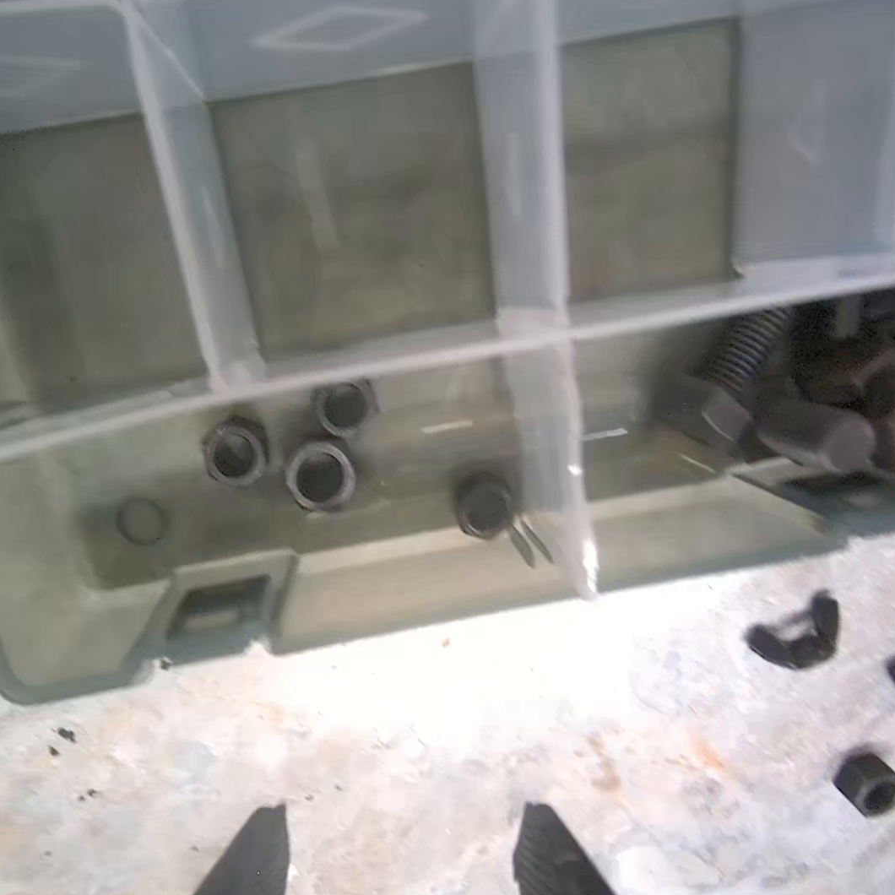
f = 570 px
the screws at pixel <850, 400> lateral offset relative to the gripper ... right by 0.13 m
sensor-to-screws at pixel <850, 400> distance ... 0.17 m
